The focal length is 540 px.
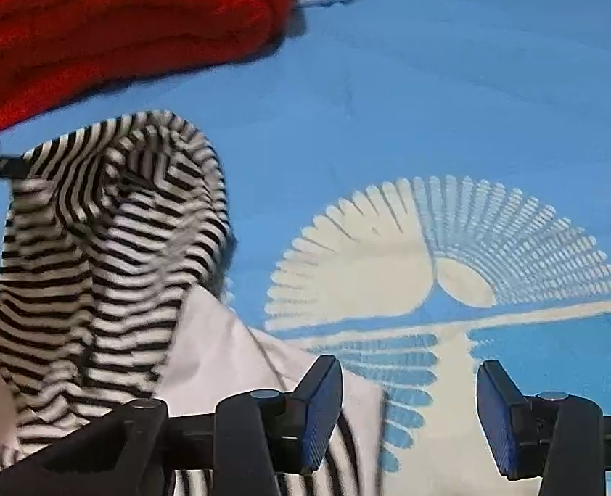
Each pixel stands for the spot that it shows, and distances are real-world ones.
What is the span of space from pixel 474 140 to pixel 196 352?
316 mm

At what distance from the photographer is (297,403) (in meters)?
0.102

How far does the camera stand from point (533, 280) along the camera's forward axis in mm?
369

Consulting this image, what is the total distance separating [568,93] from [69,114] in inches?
26.08

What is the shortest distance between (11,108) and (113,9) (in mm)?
253

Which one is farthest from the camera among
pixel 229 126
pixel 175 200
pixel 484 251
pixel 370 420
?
pixel 229 126

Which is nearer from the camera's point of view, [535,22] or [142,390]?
[142,390]

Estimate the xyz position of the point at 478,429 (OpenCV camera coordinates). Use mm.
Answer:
(103, 113, 309)

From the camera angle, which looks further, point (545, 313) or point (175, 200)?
point (175, 200)

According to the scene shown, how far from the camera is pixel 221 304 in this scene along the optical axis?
1.277 ft

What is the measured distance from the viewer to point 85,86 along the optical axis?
0.735 meters

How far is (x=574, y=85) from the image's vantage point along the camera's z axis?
517 mm

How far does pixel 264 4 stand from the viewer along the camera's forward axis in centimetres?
65.3

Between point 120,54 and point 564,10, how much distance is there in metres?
0.619

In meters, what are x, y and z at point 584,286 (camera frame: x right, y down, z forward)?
(0.200, 0.028, 0.355)

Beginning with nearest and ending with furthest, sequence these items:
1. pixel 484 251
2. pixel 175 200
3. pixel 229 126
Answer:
pixel 484 251, pixel 175 200, pixel 229 126

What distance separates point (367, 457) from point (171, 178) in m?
0.320

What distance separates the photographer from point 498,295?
37.0cm

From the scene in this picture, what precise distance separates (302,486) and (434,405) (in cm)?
9.9

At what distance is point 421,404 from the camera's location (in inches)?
13.03

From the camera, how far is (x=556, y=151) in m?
0.454

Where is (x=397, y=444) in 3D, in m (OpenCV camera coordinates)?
(0.053, 0.122, 0.316)

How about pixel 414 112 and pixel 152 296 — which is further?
pixel 414 112
